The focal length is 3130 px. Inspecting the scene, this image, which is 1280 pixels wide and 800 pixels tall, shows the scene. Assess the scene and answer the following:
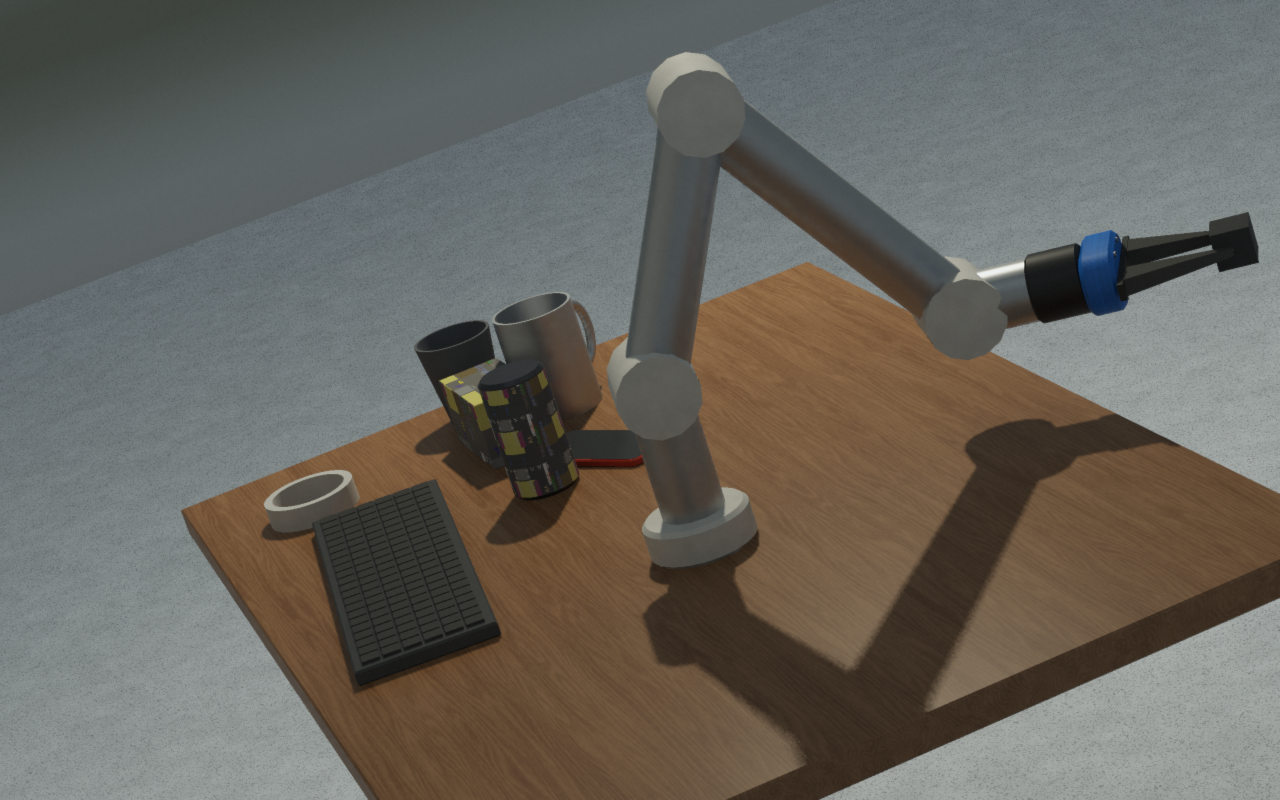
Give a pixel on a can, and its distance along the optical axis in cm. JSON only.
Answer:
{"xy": [528, 429], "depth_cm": 296.3}

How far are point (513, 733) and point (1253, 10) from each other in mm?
4516

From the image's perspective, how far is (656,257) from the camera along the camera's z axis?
2643mm

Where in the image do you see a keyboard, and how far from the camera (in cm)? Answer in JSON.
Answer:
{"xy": [402, 582], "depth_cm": 284.9}

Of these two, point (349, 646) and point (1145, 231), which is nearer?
point (349, 646)

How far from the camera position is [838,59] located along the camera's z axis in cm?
736.5

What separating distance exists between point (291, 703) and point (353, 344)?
180.8 cm

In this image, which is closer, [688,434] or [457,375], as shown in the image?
[688,434]

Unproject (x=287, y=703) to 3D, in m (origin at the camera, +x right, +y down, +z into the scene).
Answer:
(-0.519, 0.447, 4.607)

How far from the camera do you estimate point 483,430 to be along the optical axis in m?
3.10

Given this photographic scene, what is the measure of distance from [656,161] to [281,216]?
5.04 m

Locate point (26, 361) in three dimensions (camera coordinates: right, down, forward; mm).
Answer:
(-1372, -86, 7003)

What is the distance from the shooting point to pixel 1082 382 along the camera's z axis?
15.944 ft

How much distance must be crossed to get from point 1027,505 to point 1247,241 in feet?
1.03

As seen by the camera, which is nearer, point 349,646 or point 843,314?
point 349,646

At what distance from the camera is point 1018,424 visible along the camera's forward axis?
2.79m

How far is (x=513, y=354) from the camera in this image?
10.430ft

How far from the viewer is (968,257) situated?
5631 millimetres

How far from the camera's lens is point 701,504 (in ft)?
8.88
